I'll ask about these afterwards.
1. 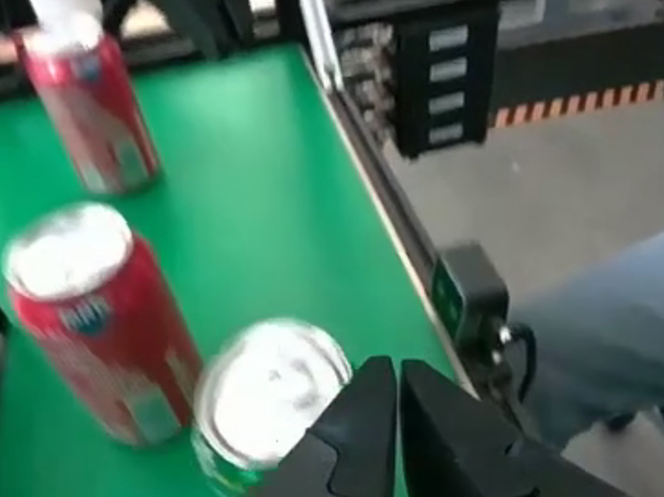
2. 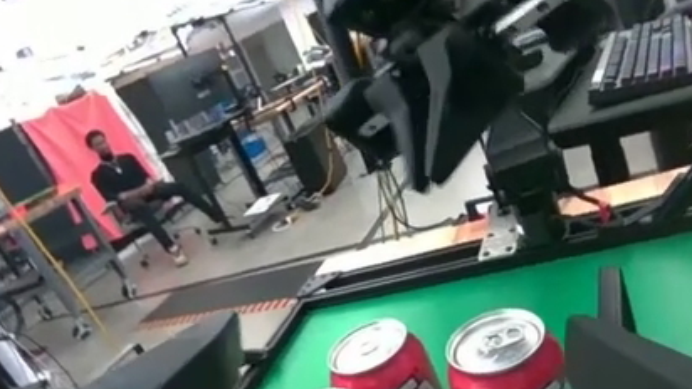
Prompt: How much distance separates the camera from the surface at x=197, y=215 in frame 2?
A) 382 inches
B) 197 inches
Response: B

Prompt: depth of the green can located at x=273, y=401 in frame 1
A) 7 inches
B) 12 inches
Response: A

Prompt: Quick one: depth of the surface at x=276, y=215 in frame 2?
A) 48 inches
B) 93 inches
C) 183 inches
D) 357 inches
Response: C

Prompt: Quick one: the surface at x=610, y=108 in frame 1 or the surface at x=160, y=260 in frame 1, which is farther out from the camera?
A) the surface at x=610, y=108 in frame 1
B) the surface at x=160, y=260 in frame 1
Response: A

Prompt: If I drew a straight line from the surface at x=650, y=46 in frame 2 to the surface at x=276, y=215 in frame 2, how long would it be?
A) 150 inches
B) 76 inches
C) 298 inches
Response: A

